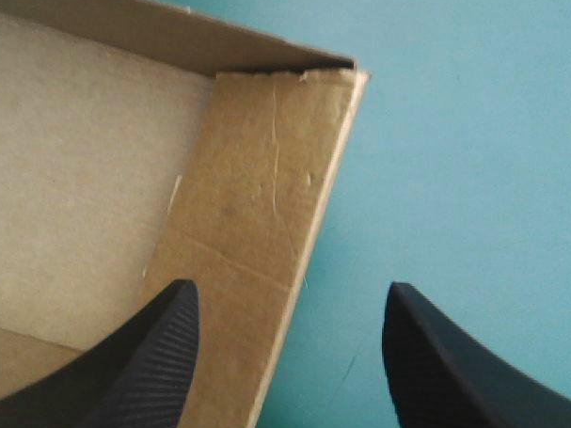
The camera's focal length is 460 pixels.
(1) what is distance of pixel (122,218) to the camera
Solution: 26.1 cm.
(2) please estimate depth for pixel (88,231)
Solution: 26.0 cm.
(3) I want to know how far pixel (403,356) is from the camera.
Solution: 10.6 cm.
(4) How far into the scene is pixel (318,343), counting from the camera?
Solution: 27.8 cm.
